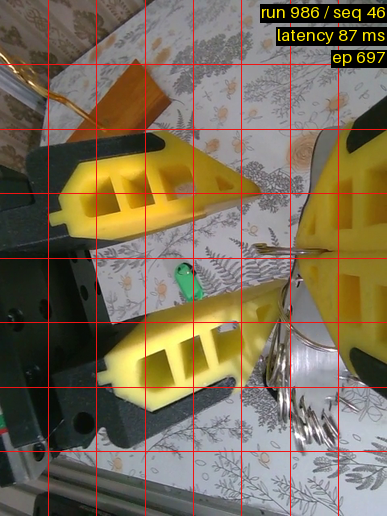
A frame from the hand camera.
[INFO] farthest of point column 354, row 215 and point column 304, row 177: point column 304, row 177
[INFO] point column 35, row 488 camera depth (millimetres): 397
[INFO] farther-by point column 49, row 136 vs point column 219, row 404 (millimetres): 331
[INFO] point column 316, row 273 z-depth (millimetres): 80
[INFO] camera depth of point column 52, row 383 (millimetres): 91
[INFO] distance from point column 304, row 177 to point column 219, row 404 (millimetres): 231
